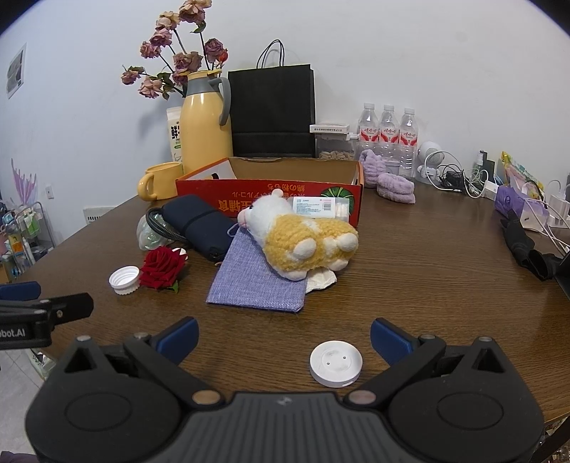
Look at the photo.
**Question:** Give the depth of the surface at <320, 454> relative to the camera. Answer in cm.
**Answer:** Somewhere near 3.8 cm.

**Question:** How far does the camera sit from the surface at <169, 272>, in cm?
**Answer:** Close to 27.5 cm.

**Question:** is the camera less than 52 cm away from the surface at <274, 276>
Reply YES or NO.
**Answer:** YES

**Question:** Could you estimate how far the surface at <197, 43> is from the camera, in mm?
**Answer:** It's 660 mm away.

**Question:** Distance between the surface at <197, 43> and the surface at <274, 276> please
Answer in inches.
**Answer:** Somewhere around 35.7 in.

